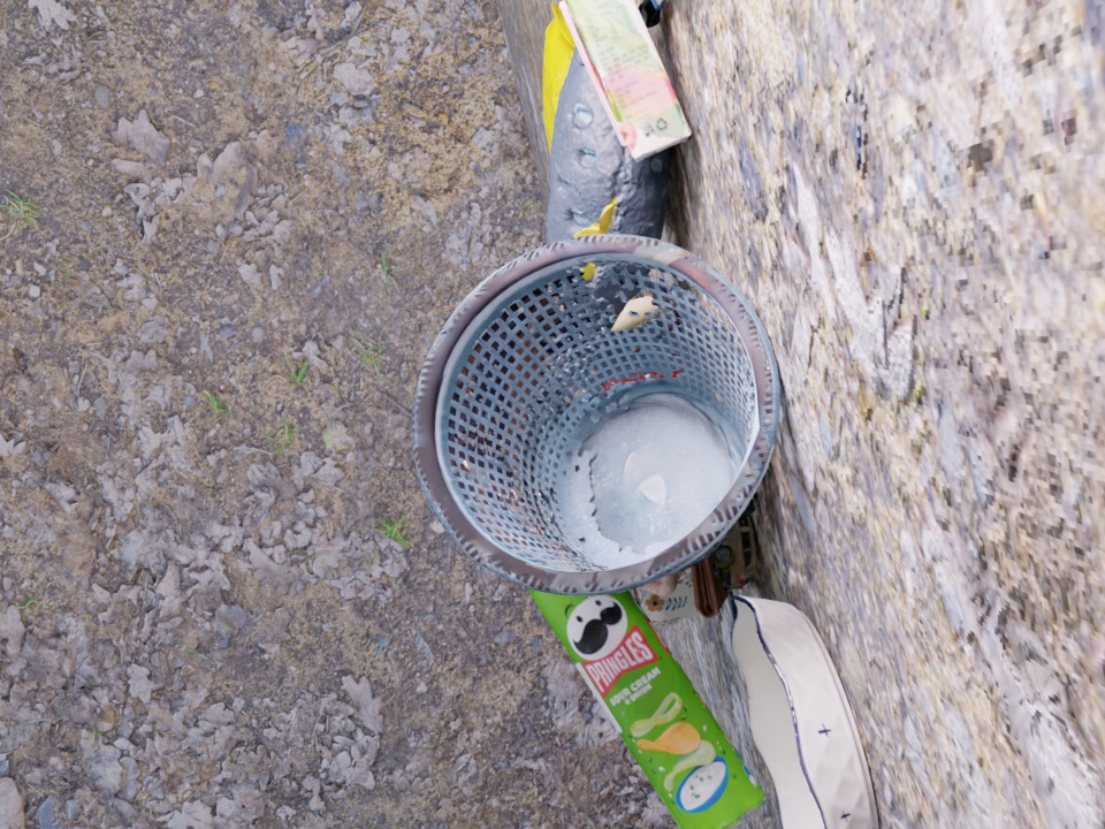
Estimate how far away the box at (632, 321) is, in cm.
99.4
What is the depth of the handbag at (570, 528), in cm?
95.1
